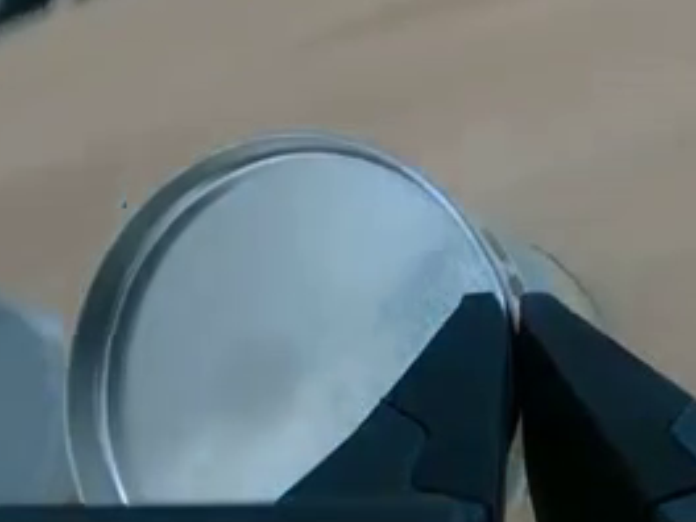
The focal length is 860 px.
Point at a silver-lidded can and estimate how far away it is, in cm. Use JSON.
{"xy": [291, 270], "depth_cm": 12.5}
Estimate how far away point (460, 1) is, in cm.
25.7
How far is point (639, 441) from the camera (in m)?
0.067
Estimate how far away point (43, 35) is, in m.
0.284
